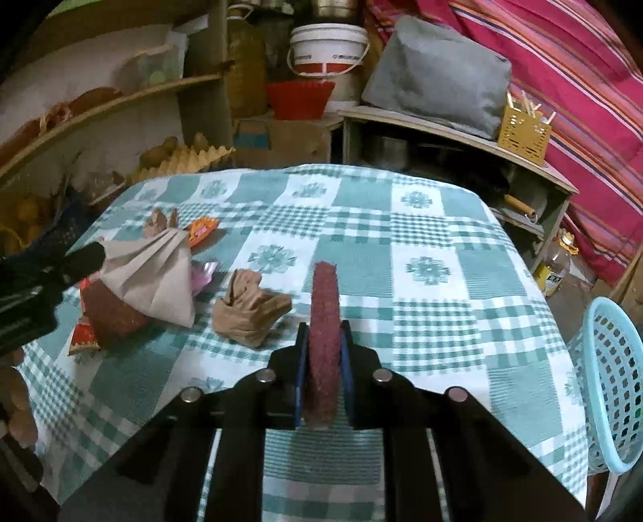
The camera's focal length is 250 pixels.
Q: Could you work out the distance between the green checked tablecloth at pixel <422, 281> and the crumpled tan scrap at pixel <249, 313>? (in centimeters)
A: 16.1 cm
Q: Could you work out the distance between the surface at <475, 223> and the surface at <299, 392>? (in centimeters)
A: 33.7 cm
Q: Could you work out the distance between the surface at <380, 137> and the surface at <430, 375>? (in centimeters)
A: 76.8 cm
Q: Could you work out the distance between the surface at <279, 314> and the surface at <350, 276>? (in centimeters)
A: 8.6 cm
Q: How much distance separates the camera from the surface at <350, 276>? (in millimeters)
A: 232 mm
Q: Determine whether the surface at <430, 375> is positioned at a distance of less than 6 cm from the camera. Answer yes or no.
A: No
